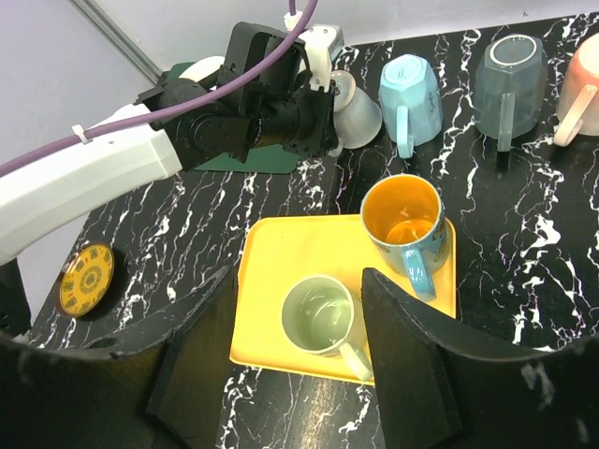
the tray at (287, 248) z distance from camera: 55.6 cm.
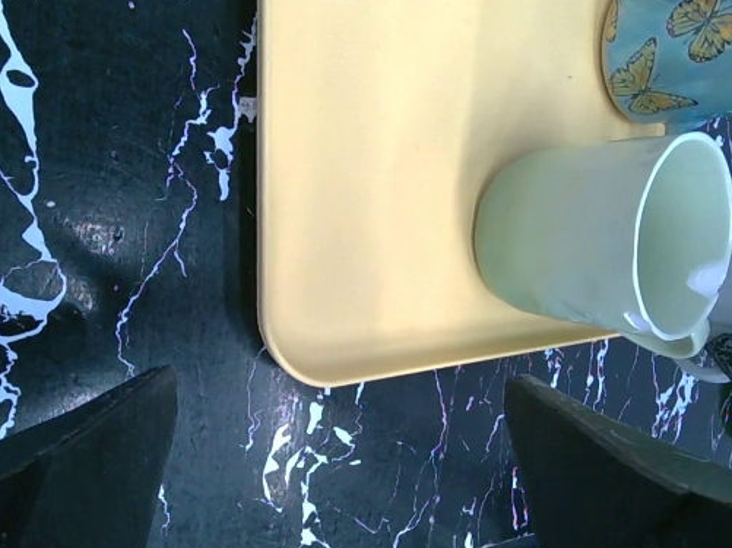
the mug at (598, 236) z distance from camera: 22.4 cm.
